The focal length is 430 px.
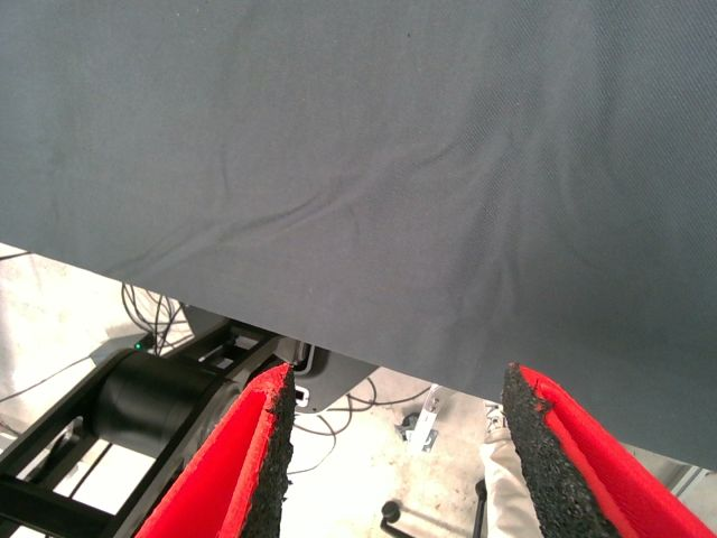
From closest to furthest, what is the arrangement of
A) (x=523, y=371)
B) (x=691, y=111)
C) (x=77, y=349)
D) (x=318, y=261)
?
1. (x=523, y=371)
2. (x=691, y=111)
3. (x=318, y=261)
4. (x=77, y=349)

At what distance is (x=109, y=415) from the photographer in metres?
0.539

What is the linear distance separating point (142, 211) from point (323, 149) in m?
0.124

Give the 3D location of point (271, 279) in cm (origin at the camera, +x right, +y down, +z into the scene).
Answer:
(-5.4, 0.2, 26.2)

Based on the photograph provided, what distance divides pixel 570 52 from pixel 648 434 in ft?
0.673

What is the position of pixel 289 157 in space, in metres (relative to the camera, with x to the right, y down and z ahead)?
(-0.038, -0.063, 0.229)

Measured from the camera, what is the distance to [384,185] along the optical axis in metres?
0.223

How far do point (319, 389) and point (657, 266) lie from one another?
0.937m

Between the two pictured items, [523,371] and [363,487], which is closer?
[523,371]

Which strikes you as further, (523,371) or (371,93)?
(371,93)

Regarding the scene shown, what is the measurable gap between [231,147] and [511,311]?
0.577ft

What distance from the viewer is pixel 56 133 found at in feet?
0.842

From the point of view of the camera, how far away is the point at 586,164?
19.6 centimetres

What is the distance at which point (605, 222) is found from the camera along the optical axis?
0.668 feet

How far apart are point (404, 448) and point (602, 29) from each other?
1.587 meters

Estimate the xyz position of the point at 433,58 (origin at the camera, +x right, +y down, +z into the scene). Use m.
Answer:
(0.032, -0.099, 0.194)

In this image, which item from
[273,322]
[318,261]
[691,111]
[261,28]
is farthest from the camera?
[273,322]

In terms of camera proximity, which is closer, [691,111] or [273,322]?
[691,111]

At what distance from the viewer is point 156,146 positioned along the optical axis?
9.63 inches

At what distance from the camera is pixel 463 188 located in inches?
8.43

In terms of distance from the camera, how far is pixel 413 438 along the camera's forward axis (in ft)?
4.480

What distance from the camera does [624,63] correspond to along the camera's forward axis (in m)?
0.178

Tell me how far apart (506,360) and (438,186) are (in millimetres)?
106
